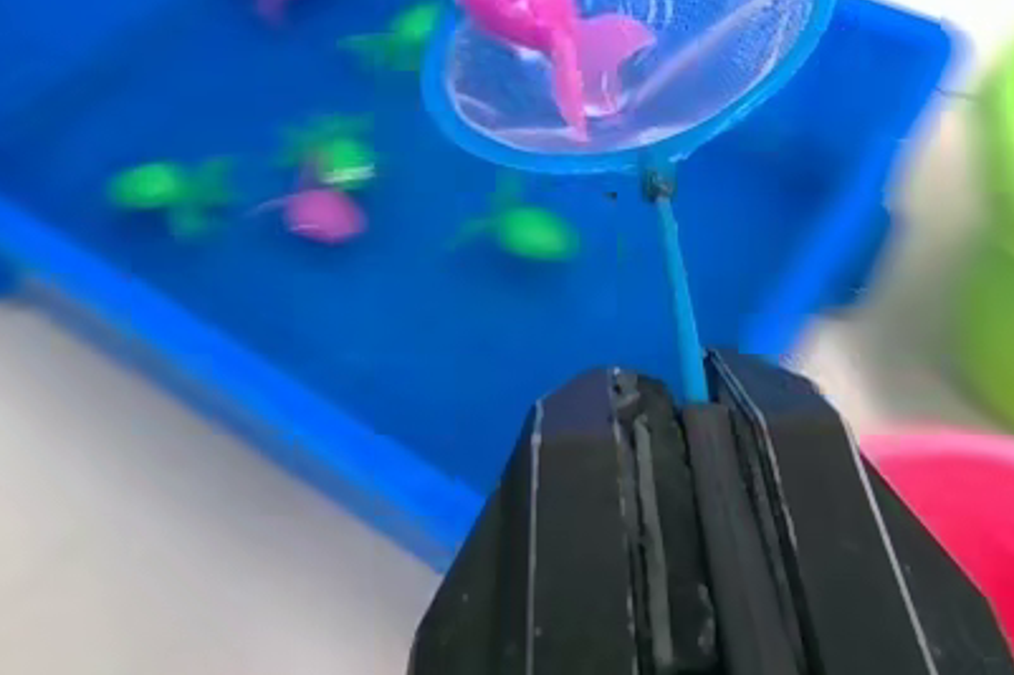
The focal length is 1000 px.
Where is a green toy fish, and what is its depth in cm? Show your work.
Position in the image: (188, 193)
Edges: (113, 203), (231, 195)
Span in the image = √((231 − 113)² + (203 − 195)²) = 118 px
Real span ≈ 3.9 cm
Depth = focal length × real span ÷ span in the image = 1000 × 3.9 ÷ 118 = 33.1 cm
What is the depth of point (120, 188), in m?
0.322
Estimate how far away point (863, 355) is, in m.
0.294
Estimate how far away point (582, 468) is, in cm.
6.9
